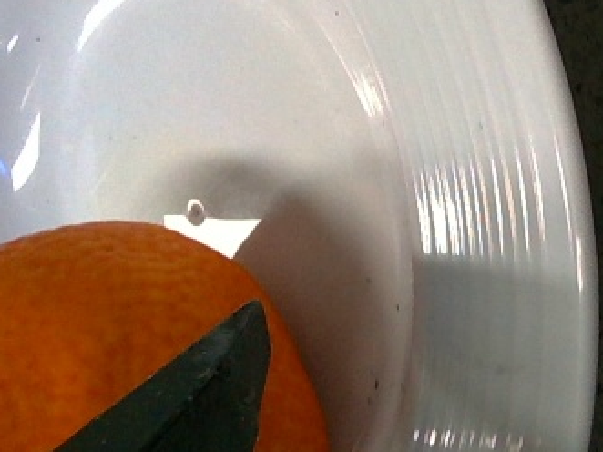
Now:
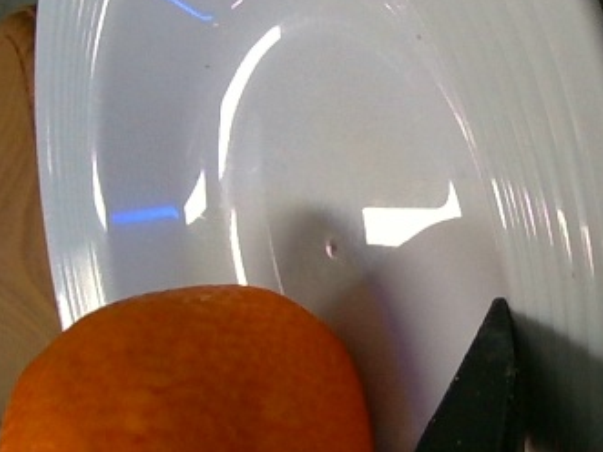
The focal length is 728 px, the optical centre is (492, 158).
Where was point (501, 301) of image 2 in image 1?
on the gripper
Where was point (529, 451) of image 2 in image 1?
on the gripper
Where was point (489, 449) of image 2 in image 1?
on the gripper
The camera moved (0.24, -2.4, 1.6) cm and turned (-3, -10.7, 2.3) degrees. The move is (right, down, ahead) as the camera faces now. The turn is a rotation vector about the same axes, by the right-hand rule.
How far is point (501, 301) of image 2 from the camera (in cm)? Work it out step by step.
In image 1: it moves with the camera, so can't triangulate
Depth ≈ 10.0 cm
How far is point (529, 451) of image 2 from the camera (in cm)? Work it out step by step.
In image 1: it moves with the camera, so can't triangulate
Depth ≈ 9.4 cm
